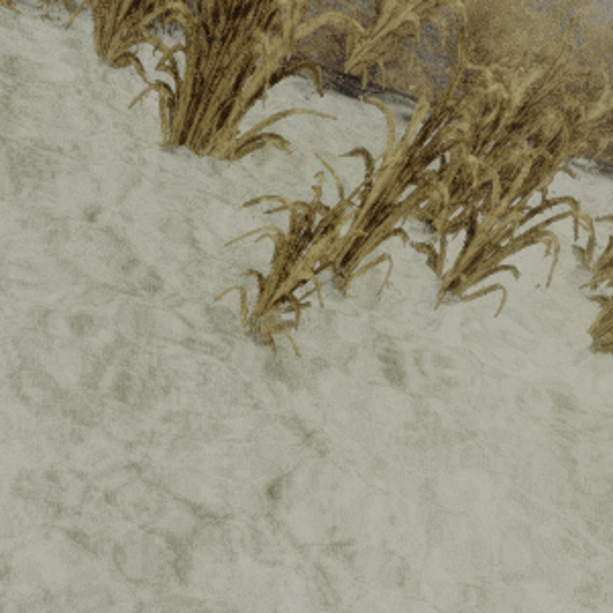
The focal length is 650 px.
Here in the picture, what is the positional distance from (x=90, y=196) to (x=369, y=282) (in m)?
2.03

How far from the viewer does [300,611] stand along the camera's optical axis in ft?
10.1

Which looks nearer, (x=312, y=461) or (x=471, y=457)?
(x=312, y=461)

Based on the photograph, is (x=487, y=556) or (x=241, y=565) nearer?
(x=241, y=565)

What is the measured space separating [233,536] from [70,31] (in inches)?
147

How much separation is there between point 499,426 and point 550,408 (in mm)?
613

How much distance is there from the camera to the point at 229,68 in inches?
156

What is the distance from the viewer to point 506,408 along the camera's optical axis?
15.6 ft

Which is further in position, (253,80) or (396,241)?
(396,241)

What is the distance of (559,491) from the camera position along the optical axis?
14.6 ft

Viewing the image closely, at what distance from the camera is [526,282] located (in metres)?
5.90

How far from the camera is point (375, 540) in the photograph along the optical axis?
140 inches

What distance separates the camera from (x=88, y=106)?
474 cm

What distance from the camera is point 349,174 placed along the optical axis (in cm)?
567

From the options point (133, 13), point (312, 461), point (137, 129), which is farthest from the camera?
point (137, 129)

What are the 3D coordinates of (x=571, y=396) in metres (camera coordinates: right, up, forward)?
(2.05, -0.74, 5.18)

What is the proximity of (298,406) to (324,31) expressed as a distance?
11.2ft

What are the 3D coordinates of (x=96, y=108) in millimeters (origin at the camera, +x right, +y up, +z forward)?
(-1471, 1320, 4761)

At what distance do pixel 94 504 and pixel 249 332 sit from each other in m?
1.35

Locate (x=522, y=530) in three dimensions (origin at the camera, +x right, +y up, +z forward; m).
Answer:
(1.38, -1.46, 4.09)

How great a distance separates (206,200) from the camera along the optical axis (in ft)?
15.5

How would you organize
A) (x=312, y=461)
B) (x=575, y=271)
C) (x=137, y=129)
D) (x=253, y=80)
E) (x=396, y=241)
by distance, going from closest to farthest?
(x=312, y=461), (x=253, y=80), (x=137, y=129), (x=396, y=241), (x=575, y=271)

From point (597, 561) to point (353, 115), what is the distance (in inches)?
155
